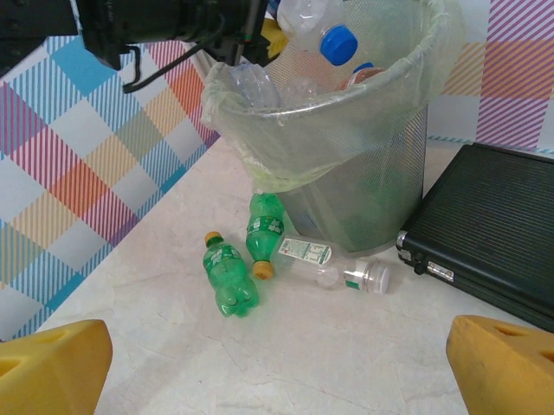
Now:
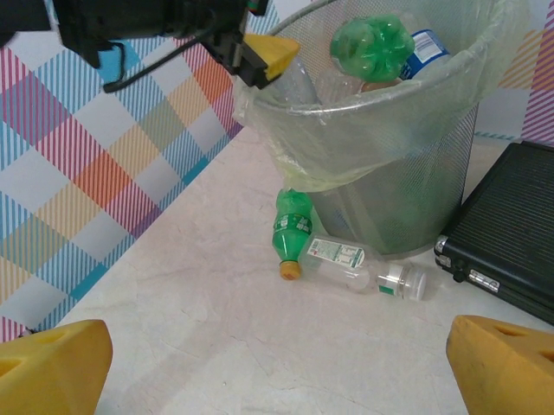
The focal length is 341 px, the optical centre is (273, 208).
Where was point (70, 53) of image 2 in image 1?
[46, 64]
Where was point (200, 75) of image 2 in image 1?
[176, 87]
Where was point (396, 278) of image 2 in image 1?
[362, 273]
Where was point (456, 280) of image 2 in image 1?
[417, 273]
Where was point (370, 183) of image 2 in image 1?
[331, 182]
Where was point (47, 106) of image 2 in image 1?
[22, 117]
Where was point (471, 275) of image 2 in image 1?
[429, 266]
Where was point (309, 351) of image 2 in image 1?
[281, 347]
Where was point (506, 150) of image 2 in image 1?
[459, 152]
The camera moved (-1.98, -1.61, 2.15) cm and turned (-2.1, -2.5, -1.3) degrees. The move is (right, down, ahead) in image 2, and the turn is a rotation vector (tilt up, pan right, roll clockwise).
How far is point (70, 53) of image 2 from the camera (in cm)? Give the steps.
Same point in image 1: (46, 64)
Lens distortion: small
Corrected for the turn = (46, 64) rotated by (2.1, 2.5, 1.3) degrees = (67, 48)
Shift in y = 48 - 53 = -5 px, too small to triangulate
Depth ≈ 58.6 cm
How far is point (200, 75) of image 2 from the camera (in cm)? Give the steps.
Same point in image 1: (176, 87)
Lens distortion: small
Corrected for the turn = (176, 87) rotated by (2.1, 2.5, 1.3) degrees = (194, 72)
Shift in x = 194 - 200 = -6 px, too small to triangulate
Depth ≈ 78.9 cm
